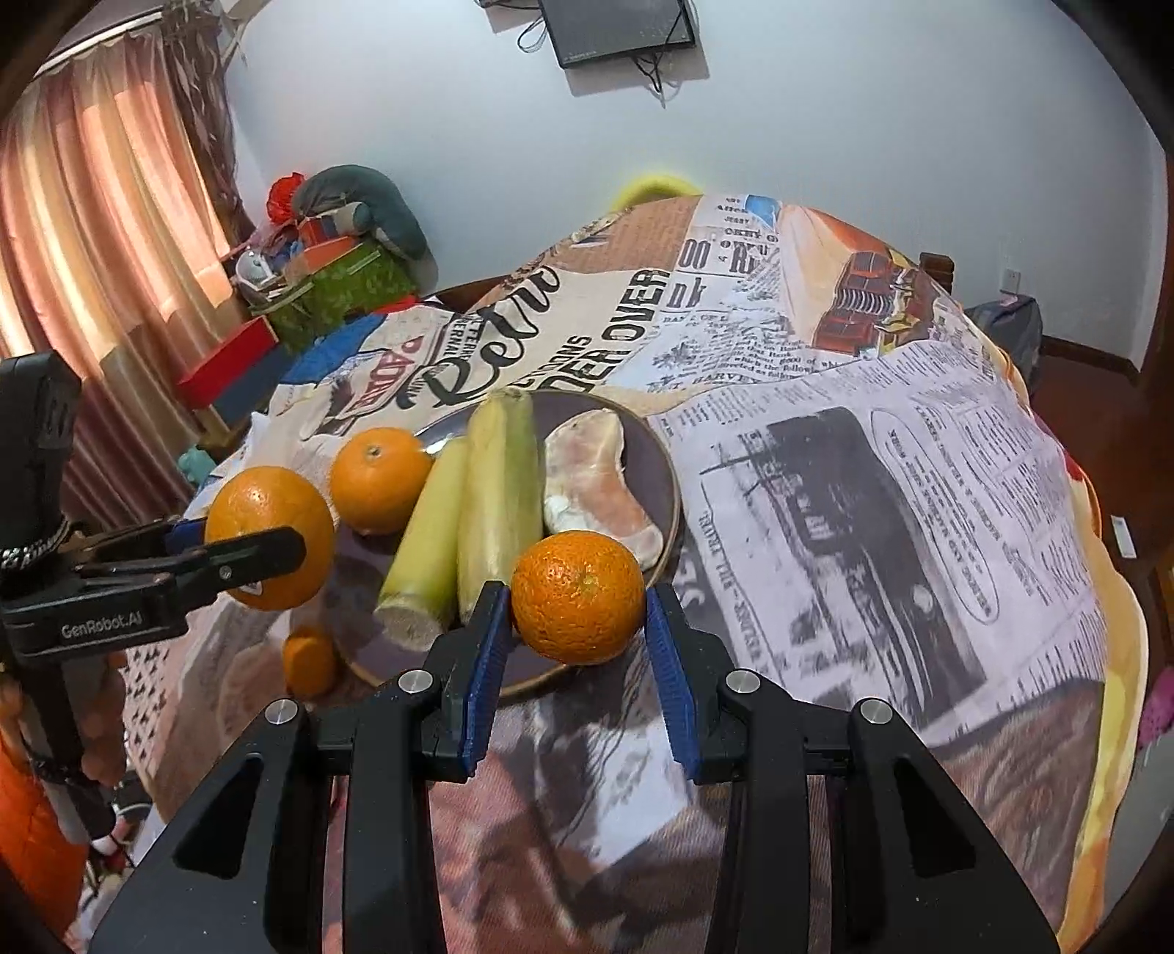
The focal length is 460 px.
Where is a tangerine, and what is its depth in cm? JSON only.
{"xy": [579, 596], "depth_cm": 11.0}
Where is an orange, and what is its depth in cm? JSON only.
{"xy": [378, 478], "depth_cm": 22.3}
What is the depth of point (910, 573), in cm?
15.8
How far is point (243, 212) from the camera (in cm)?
135.7
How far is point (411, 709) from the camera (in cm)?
6.9
